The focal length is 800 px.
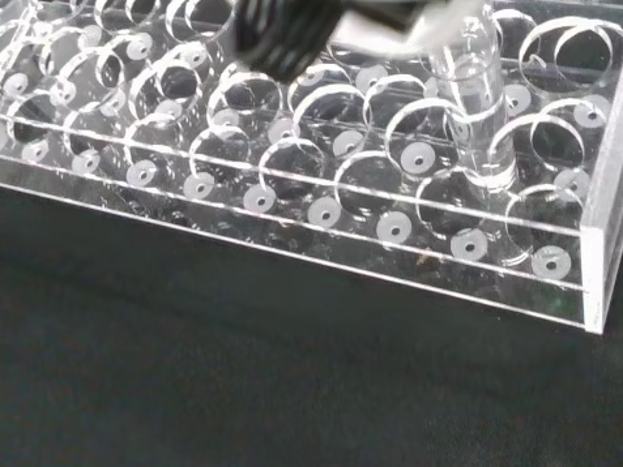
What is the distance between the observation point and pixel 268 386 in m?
0.24

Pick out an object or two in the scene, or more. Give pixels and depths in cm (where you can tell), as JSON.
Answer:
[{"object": "rack", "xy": [316, 175], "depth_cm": 24.7}, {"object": "clear test tube", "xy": [478, 97]}]

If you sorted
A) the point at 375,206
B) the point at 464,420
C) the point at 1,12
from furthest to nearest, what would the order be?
the point at 1,12, the point at 375,206, the point at 464,420

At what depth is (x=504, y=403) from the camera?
8.52 inches

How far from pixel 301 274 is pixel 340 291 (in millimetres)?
15

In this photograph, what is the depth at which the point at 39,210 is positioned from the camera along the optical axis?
29.3 centimetres

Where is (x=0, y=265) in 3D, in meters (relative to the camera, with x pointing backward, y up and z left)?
(-0.289, -0.011, 0.110)

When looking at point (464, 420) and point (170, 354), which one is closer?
point (464, 420)

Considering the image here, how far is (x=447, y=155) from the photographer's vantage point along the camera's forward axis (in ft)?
0.78

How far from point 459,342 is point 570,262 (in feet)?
0.13

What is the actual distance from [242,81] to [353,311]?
82 millimetres

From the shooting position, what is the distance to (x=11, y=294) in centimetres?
28.3

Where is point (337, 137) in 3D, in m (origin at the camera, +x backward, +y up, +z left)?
(-0.249, 0.030, -0.008)

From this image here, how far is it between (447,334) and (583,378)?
3.9cm

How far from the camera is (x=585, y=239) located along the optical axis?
0.520ft

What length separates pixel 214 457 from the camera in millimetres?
237

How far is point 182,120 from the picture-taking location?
0.26 m

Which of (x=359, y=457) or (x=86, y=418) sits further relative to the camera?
(x=86, y=418)
